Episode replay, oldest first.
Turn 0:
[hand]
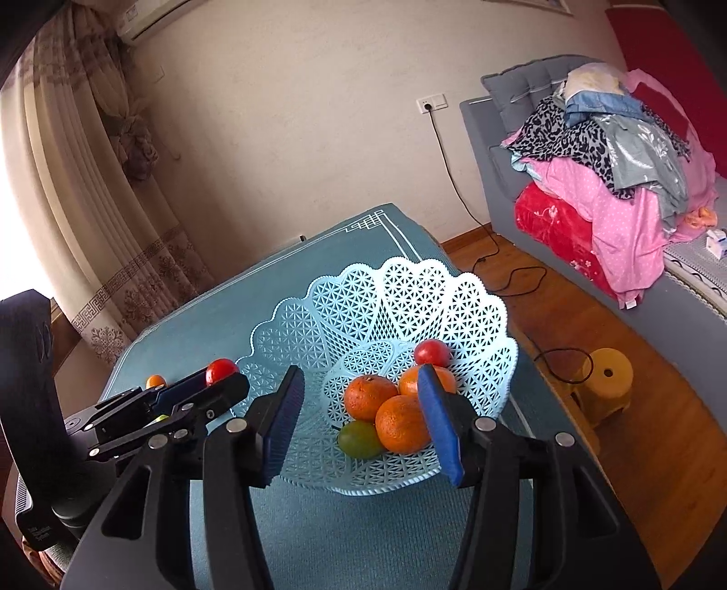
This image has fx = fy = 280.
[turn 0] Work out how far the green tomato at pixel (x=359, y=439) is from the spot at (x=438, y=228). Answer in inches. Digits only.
63.7
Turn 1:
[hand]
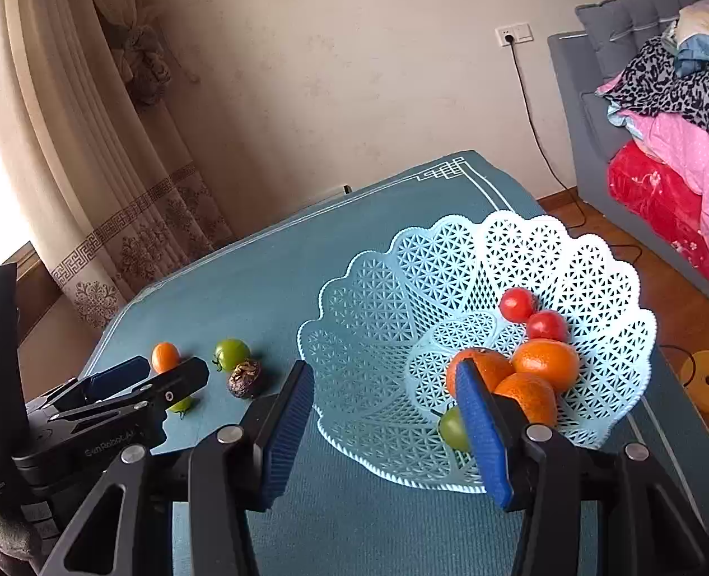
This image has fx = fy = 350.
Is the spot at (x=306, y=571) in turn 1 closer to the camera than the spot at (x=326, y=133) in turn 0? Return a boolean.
true
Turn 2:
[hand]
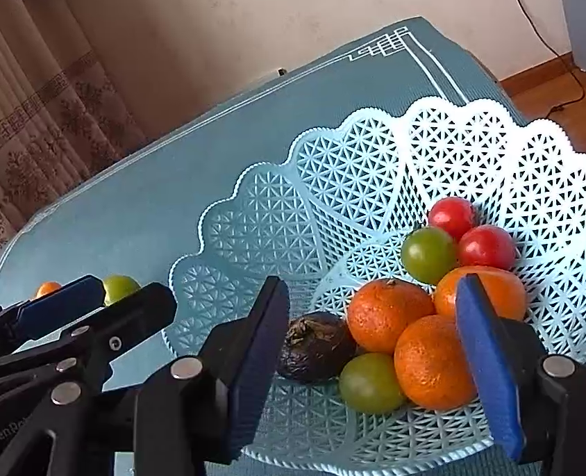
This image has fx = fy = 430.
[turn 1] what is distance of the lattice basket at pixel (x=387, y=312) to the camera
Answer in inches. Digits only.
10.4
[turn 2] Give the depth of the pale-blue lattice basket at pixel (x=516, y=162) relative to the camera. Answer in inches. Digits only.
8.0
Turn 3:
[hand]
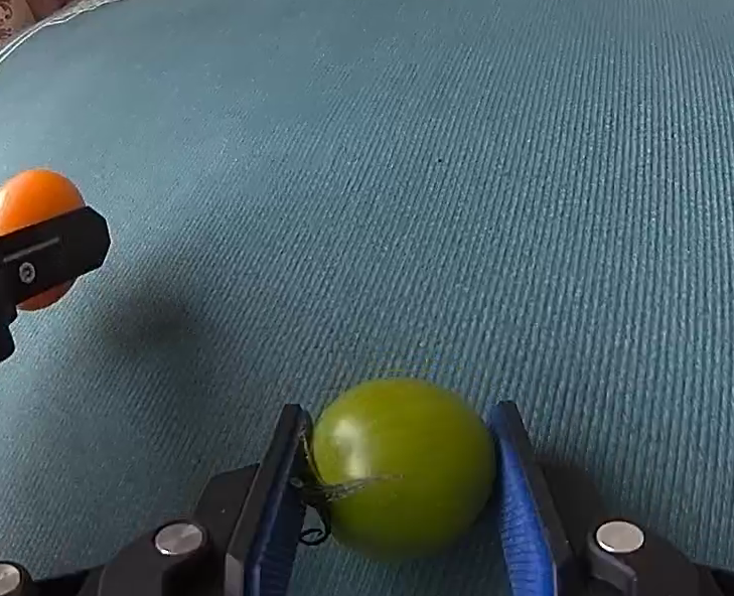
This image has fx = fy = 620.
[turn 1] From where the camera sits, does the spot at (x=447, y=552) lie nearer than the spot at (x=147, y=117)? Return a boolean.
true
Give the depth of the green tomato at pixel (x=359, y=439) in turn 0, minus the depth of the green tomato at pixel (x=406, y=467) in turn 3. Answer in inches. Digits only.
2.6
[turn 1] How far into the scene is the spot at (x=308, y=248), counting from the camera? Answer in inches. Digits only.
19.1
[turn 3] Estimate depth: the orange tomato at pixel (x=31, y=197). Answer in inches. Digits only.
6.5
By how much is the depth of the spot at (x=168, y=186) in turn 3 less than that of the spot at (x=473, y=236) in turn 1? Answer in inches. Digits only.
1.5
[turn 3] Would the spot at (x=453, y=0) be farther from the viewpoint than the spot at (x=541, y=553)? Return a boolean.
true
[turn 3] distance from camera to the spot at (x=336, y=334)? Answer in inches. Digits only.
6.4
